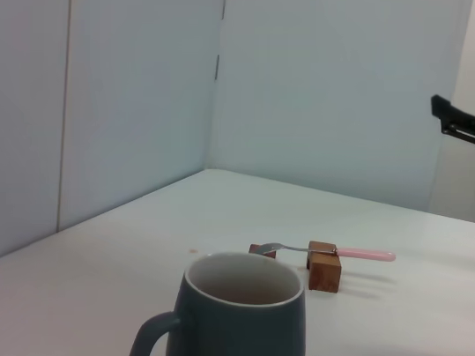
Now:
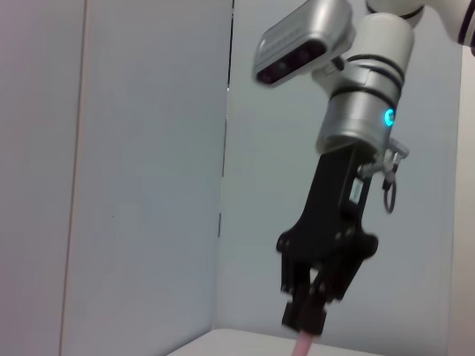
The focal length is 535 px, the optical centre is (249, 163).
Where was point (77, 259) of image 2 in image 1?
[77, 84]
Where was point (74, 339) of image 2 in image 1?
[75, 163]
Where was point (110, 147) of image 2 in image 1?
out of view
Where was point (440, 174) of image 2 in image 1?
[452, 26]
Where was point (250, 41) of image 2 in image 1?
out of view
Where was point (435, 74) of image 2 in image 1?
out of view
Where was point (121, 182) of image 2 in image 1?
[120, 7]
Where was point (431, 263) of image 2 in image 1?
[428, 117]
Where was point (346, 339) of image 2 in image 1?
[335, 184]
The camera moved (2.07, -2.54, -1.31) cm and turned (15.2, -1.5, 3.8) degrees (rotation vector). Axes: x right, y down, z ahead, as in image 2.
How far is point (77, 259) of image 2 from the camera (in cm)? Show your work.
Same point in image 1: (77, 84)
Lens distortion: small
With the camera's turn undone = (77, 84) rotated by (-15.2, 1.5, -3.8) degrees = (92, 238)
Disparity in y = 238 − 259 = -21 px
Pixels from centre = 238 − 163 = 75 px
Depth = (focal length × move down − pixels from centre × move ahead) / disparity = (535 × (-2.54) − 75 × (-1.31)) / (-21) = (-1358.9 − (-98.25)) / (-21) = -1260.65 / (-21) = 60.0 cm
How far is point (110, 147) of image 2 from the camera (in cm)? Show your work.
Same point in image 1: out of view, so can't triangulate
Depth ≈ 66.0 cm
